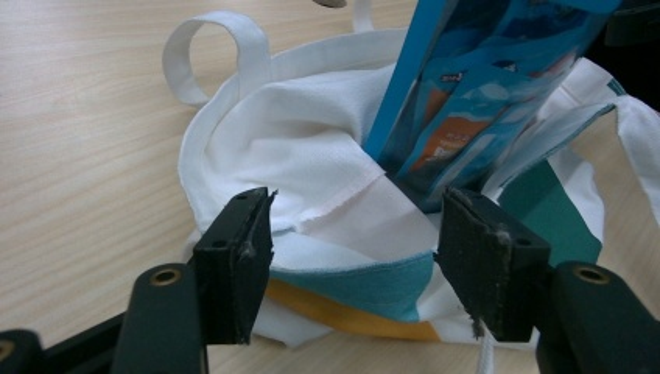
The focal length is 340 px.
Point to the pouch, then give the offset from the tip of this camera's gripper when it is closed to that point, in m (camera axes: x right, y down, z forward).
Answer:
[484,94], offset (0.058, -0.047, 0.035)

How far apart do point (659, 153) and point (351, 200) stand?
197mm

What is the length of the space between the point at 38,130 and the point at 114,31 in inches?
5.18

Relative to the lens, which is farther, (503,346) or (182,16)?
(182,16)

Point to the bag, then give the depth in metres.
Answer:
[312, 173], 0.177 metres

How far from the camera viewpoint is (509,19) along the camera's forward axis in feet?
0.416

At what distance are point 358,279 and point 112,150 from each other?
184mm

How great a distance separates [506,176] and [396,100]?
84mm

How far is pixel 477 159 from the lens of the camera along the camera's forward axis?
0.601 feet

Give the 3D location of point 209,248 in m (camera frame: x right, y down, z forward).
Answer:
(-0.024, 0.013, 0.069)

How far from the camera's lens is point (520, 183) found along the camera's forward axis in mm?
217

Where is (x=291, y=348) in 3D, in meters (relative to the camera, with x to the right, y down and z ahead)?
(-0.018, 0.080, 0.165)

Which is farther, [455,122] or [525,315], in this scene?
[455,122]

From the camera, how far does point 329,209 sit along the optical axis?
0.174 meters

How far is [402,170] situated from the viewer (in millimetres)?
177

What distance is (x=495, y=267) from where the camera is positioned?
73mm

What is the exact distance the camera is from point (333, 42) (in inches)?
8.91

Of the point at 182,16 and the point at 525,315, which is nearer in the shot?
the point at 525,315

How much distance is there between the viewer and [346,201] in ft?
0.564
